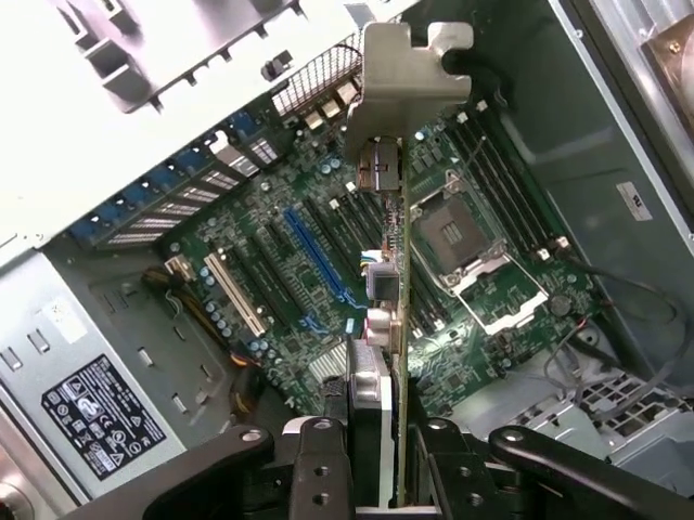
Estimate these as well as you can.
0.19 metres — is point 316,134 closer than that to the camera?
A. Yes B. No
B.
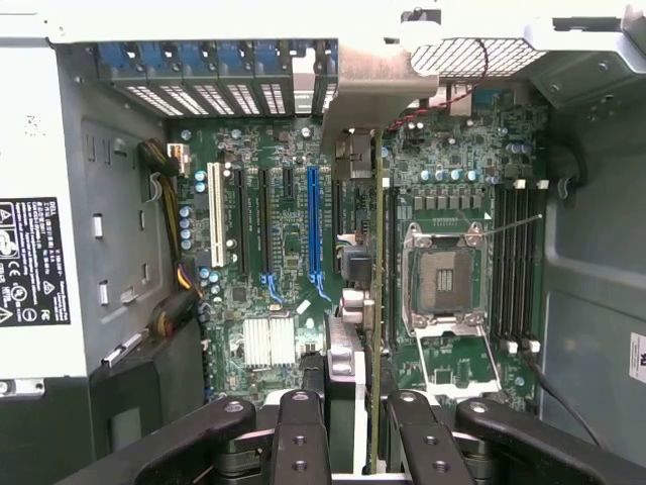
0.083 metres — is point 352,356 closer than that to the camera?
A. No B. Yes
A.
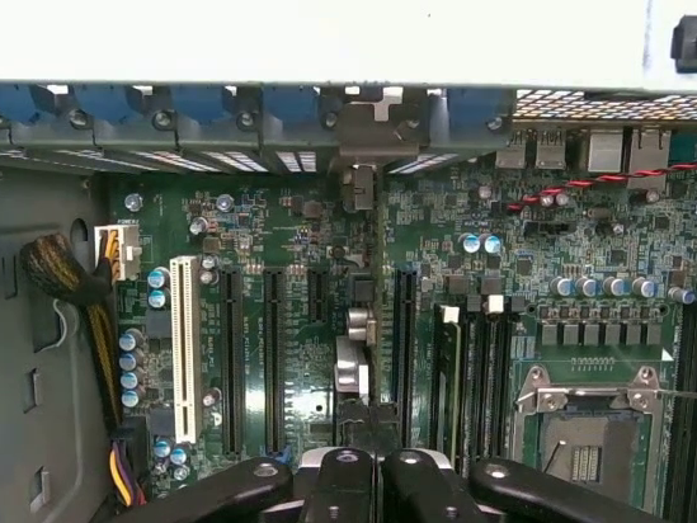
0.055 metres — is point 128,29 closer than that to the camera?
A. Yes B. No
B.
